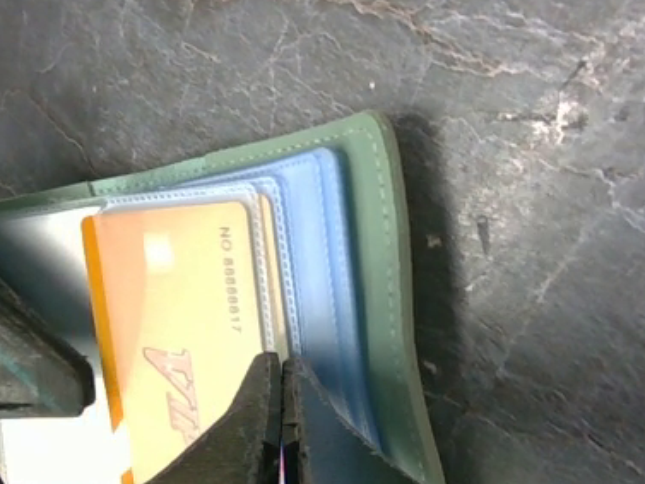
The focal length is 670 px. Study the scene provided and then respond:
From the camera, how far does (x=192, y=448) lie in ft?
0.298

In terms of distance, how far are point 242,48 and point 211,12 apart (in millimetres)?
14

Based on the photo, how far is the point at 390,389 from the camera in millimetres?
135

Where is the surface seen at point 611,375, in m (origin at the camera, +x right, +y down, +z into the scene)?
(0.050, 0.023, 0.116)

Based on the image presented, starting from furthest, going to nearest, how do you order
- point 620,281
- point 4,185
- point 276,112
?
point 4,185 > point 276,112 > point 620,281

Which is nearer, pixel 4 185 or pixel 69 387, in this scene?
pixel 69 387

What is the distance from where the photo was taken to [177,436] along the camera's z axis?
0.166 meters

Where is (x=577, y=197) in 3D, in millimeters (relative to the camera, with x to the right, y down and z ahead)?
(43, -7, 116)

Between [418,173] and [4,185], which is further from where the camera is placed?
[4,185]

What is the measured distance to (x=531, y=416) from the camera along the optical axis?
0.412 ft

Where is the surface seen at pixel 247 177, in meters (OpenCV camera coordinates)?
(-0.017, -0.014, 0.149)

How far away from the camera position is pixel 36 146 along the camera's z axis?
0.719 ft

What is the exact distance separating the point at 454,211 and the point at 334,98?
0.119 feet

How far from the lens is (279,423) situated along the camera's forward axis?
0.337 feet

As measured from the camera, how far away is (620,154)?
11.2 cm

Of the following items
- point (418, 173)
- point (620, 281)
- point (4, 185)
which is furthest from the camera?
point (4, 185)

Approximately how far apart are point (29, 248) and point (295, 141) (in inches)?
4.08

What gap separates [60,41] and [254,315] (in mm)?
113

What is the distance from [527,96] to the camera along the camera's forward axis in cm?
12.0

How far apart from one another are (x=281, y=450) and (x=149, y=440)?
0.088 m

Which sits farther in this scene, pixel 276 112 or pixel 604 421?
pixel 276 112

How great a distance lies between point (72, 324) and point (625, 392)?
14.9 cm

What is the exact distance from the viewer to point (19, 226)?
205 mm
